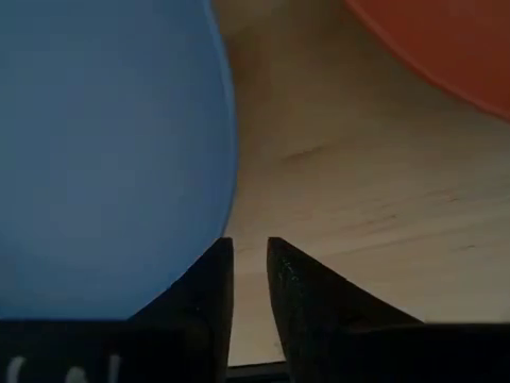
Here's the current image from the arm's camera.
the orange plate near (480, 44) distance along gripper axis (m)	0.014
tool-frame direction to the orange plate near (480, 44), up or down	up
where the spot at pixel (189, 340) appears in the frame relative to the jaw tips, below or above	below
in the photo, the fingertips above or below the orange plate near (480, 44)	below
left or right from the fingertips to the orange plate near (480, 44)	right
